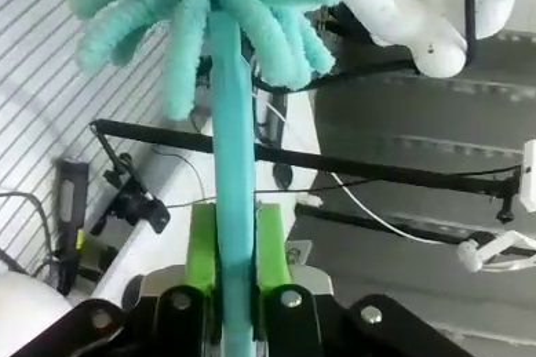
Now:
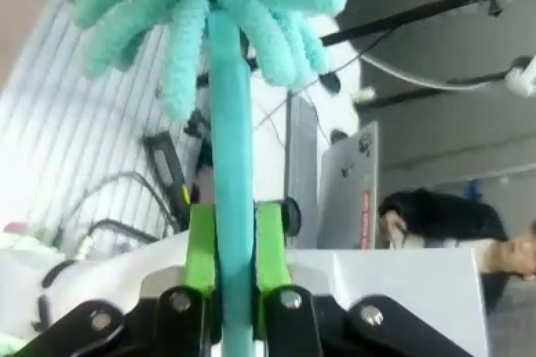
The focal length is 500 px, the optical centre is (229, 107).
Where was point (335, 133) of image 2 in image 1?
hidden
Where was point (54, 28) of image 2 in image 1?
[15, 2]
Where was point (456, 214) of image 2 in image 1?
hidden
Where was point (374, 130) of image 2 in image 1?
[306, 247]
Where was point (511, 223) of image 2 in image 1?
out of view
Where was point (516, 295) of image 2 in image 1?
out of view
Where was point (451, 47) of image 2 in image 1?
hidden
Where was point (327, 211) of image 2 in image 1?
hidden
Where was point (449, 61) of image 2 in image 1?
[405, 190]
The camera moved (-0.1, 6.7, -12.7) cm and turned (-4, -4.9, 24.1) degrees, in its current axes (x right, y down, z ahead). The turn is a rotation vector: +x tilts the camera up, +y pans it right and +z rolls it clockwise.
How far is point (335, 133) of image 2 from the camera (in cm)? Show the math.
In image 1: hidden, so can't triangulate
Depth by eye ~ 140.3 cm
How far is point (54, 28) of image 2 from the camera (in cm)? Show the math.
In image 1: (15, 2)
Lens distortion: too large to triangulate
Depth by eye ~ 85.1 cm
